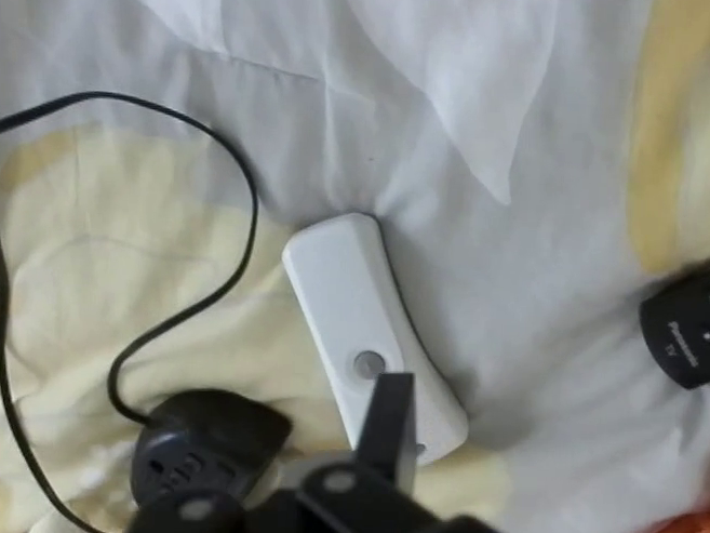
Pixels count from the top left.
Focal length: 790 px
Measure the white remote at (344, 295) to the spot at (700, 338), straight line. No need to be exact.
Around 7 inches
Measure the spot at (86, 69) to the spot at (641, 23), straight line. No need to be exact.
Around 10 inches
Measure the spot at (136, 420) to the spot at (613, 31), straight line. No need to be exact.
Around 13 inches
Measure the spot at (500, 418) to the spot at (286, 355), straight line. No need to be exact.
Around 5 inches
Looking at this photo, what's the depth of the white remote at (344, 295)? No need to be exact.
Around 15 inches
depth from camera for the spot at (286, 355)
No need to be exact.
Around 16 inches
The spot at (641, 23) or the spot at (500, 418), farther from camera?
The spot at (500, 418)
